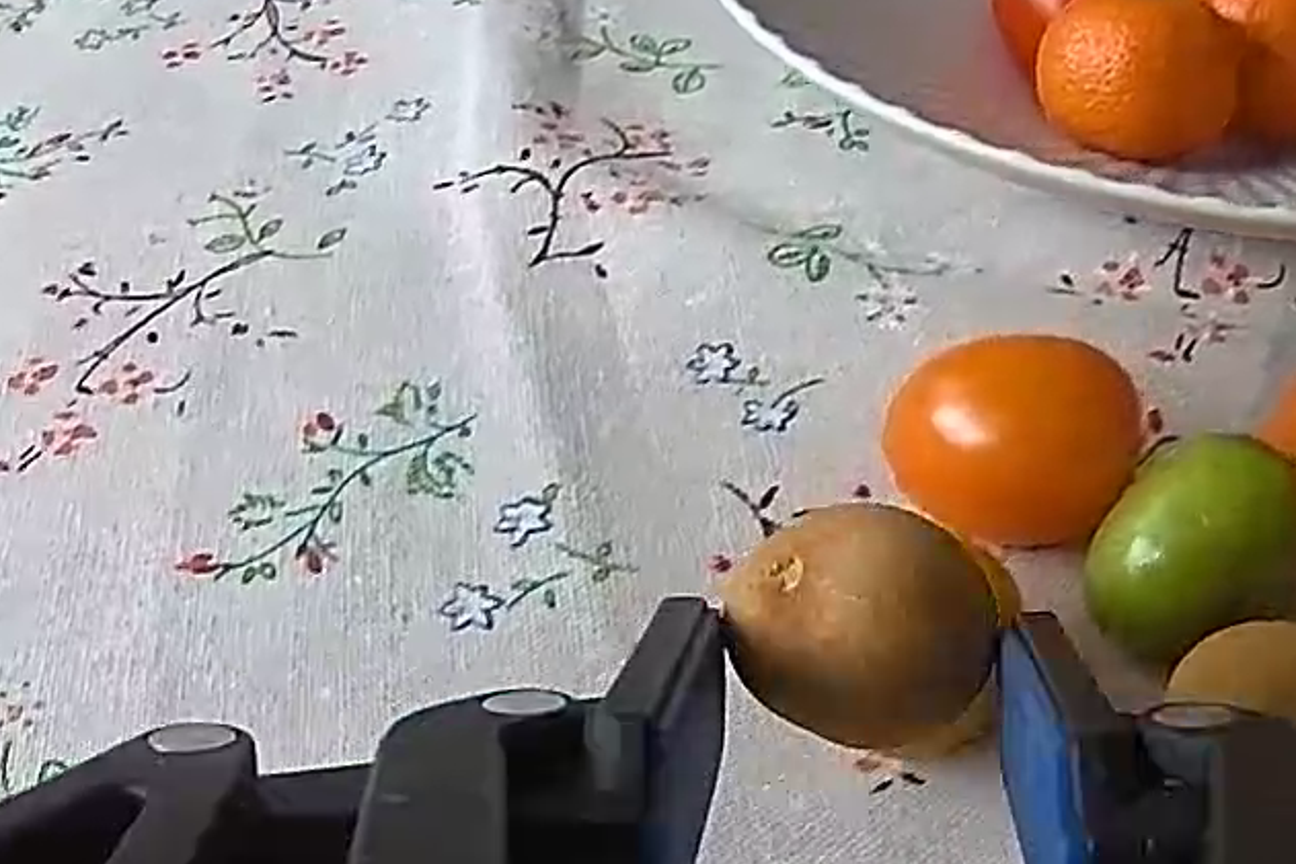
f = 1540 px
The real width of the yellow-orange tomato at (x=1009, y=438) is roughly 0.037 metres.
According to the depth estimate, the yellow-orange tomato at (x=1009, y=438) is 0.212 metres from the camera.
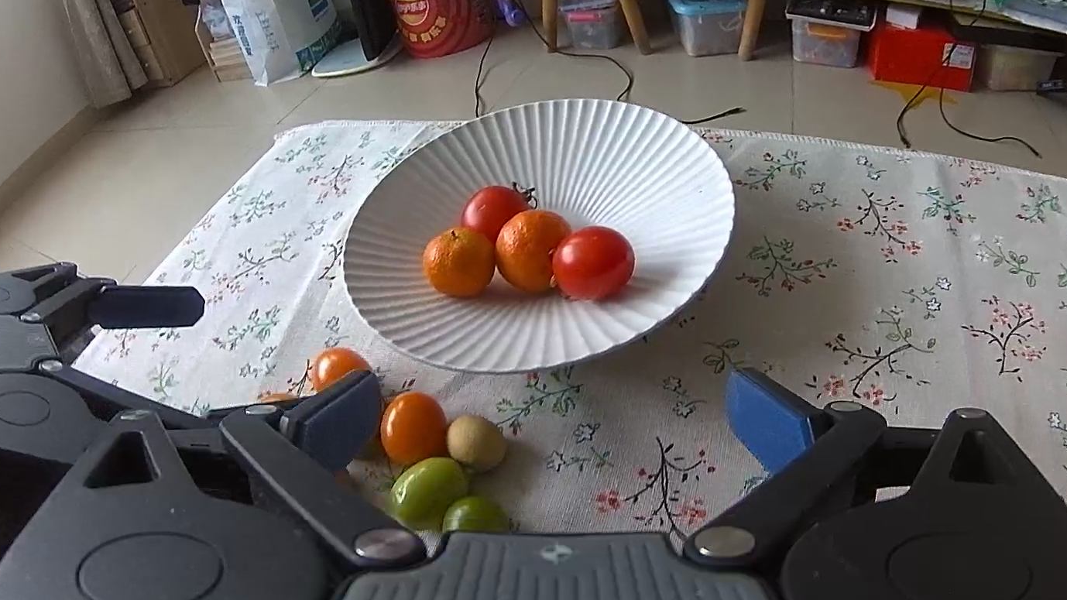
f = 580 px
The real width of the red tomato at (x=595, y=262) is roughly 0.037 metres.
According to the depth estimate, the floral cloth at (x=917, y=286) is 0.266 metres from the camera.
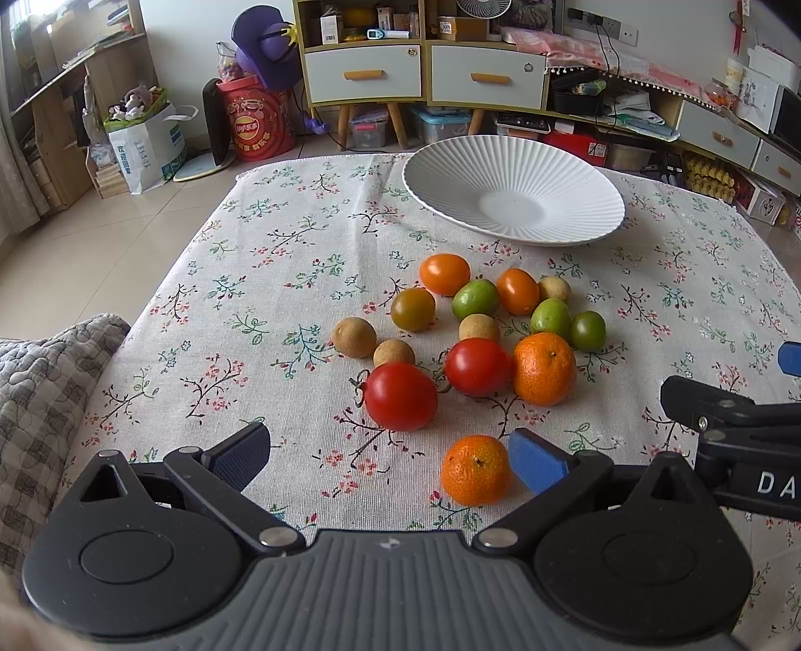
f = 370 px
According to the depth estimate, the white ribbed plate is 0.346 metres from the camera.
